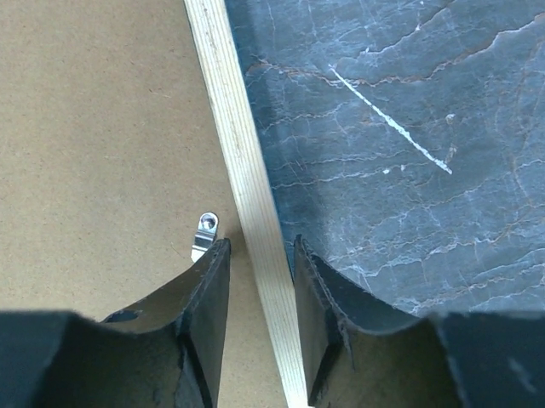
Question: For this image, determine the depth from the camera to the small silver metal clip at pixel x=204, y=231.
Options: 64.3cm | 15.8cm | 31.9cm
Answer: 15.8cm

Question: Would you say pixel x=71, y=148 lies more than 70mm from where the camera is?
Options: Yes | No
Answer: Yes

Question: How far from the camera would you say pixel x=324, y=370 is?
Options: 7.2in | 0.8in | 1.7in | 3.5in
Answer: 3.5in

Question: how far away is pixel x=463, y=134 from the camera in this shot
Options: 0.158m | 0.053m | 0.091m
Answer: 0.158m

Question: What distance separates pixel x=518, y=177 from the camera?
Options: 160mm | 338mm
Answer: 160mm

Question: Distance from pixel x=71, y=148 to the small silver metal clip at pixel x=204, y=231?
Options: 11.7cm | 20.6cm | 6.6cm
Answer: 6.6cm

